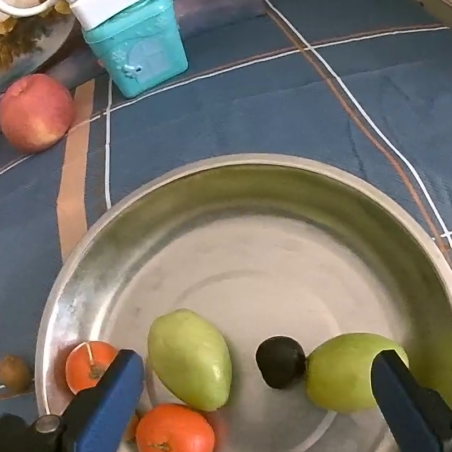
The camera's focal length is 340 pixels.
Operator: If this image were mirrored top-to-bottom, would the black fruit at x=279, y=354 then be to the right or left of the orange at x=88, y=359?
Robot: right
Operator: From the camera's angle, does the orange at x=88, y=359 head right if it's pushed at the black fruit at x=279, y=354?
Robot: yes
